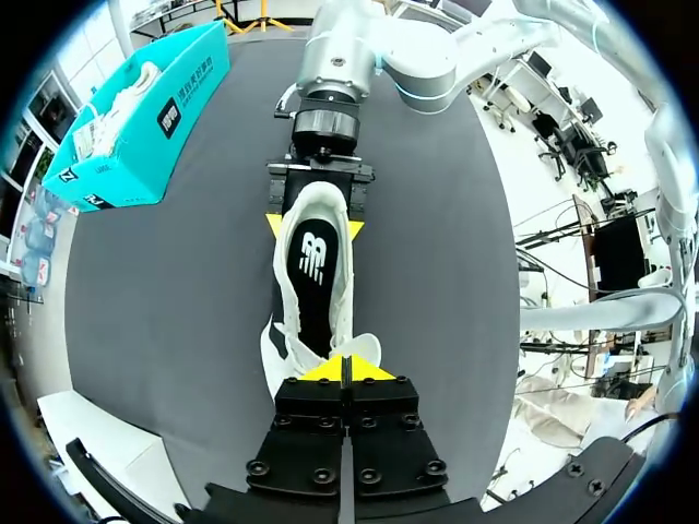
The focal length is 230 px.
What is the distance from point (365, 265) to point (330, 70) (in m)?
0.267

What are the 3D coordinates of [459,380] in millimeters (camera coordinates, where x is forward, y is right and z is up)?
(322, 187, -189)

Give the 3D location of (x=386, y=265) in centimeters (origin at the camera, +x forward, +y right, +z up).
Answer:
(33.2, 5.6, 0.3)

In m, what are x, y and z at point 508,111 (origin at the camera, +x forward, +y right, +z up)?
(1.635, 1.775, 1.725)

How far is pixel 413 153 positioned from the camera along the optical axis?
0.384 metres

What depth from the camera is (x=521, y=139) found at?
5.876 feet

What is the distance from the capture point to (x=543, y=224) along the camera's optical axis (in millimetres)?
1568

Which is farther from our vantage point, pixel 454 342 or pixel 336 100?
pixel 454 342

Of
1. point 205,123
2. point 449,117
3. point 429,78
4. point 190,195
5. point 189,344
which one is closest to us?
point 429,78

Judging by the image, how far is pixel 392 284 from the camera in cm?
32.8

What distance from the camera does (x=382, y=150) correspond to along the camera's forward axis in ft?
1.218

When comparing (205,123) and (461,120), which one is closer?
(205,123)

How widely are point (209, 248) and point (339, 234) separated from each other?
0.189 metres

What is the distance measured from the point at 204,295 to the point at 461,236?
1.376 ft

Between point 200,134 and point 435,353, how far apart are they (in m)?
0.558

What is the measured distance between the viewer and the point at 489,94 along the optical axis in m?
1.766

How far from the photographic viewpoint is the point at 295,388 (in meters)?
0.080

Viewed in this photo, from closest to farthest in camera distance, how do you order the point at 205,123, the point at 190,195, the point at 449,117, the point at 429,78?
the point at 429,78 < the point at 190,195 < the point at 205,123 < the point at 449,117

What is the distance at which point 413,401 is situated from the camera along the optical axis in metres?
0.072

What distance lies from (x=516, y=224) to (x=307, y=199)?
1857 mm

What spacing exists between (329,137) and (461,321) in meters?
0.330

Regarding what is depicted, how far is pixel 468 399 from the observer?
0.319 meters

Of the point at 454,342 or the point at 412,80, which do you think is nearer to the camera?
the point at 412,80
